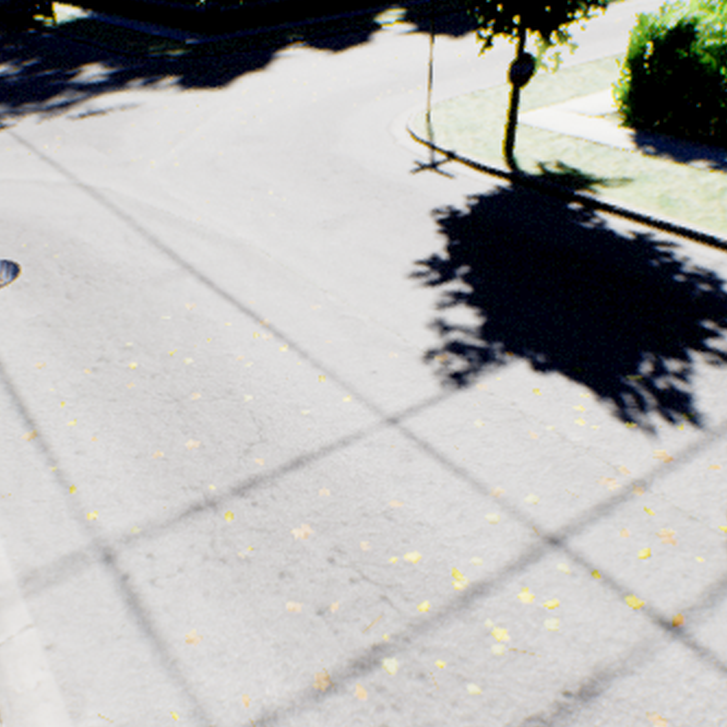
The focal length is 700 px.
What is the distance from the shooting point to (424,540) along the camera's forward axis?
513 centimetres

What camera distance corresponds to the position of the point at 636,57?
1252 cm

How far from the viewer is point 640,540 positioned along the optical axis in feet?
17.0

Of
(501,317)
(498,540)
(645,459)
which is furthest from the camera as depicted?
(501,317)

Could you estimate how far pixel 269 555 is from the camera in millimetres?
4976

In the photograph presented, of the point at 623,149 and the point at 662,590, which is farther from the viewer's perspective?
the point at 623,149

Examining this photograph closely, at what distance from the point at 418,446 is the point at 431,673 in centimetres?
214

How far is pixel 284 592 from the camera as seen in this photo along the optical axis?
4.70 metres

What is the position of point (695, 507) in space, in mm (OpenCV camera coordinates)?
(2437, 1088, 5452)

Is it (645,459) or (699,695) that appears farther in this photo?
(645,459)

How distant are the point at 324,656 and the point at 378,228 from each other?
6815mm

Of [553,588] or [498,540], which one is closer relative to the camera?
[553,588]

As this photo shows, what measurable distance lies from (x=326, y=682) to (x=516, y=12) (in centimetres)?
1006

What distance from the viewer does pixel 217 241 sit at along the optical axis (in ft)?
32.0

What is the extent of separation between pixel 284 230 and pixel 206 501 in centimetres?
546

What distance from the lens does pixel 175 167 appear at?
1251cm

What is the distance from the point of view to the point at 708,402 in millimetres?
6542

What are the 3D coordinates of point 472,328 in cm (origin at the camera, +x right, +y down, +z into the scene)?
(112, -36, 766)

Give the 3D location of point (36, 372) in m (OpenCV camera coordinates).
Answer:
(-3.45, 0.10, 7.01)

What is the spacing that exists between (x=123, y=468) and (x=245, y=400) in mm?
1344

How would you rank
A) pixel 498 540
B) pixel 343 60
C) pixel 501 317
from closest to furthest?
pixel 498 540, pixel 501 317, pixel 343 60

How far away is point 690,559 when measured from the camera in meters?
5.03

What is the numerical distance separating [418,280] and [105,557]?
5.09m
